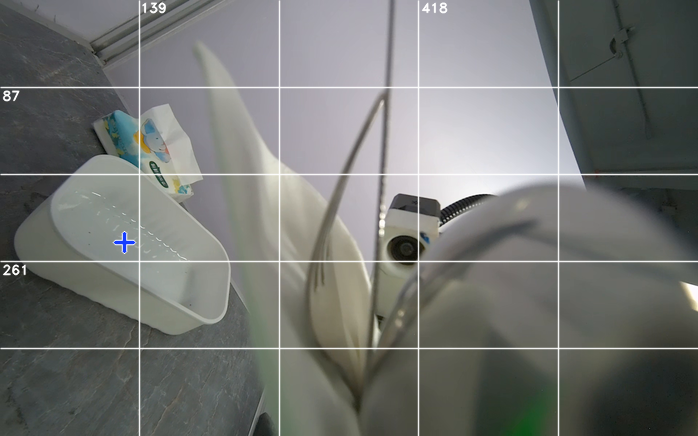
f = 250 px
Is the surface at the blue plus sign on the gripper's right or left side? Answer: left
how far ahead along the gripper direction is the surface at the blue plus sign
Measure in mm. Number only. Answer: 241
